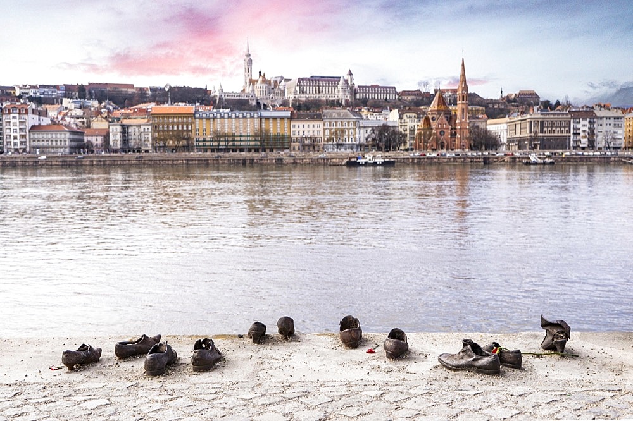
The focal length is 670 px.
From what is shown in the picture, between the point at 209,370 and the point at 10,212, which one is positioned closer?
the point at 209,370

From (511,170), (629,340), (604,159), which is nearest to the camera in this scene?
(629,340)

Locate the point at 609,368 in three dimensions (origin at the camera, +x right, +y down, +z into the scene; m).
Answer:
(2.26, 1.22, 5.15)

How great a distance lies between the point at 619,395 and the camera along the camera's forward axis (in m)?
4.43

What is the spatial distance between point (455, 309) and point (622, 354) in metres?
2.58

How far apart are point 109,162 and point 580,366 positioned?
78483 mm

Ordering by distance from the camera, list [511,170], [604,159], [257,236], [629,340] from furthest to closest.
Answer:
1. [604,159]
2. [511,170]
3. [257,236]
4. [629,340]

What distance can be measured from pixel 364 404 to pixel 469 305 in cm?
408

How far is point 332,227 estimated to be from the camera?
1631cm

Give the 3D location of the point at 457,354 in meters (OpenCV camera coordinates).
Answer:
(1.09, 1.12, 5.16)

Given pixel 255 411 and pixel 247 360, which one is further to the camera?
pixel 247 360

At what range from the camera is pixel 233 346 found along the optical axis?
18.8ft

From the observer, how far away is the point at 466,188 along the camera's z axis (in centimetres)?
3238

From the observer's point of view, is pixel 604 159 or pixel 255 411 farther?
pixel 604 159

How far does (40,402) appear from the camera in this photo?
438 centimetres

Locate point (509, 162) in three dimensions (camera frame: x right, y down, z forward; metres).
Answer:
(22.15, -5.55, 76.44)

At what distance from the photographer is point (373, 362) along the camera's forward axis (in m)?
5.29

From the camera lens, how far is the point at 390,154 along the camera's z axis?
7988 centimetres

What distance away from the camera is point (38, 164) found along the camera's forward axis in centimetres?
7831

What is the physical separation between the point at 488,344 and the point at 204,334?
2.91m

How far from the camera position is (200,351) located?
503cm

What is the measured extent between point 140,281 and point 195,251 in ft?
9.15

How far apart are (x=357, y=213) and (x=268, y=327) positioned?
1267cm
